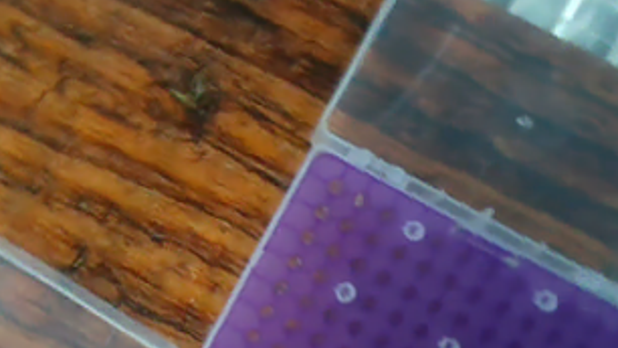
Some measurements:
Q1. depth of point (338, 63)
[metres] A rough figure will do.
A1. 0.33 metres.

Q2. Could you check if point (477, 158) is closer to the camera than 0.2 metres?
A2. No.

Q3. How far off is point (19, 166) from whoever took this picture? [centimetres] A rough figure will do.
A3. 32 centimetres.

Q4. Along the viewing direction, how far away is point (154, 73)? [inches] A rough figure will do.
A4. 13 inches.

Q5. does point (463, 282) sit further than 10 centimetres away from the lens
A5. Yes.

